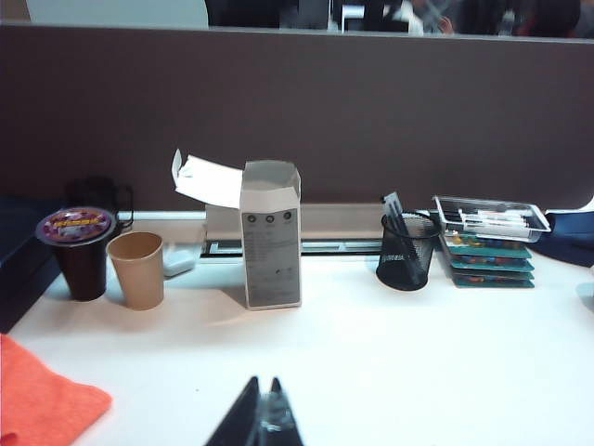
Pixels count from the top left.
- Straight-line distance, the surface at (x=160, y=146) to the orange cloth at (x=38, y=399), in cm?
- about 44.1 cm
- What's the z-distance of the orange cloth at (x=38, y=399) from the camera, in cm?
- about 45.8 cm
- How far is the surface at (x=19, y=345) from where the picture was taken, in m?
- about 0.528 m
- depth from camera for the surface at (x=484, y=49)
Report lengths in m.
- about 0.711 m
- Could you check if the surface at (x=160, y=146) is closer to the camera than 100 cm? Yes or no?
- yes
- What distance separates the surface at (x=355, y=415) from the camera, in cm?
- about 46.7 cm
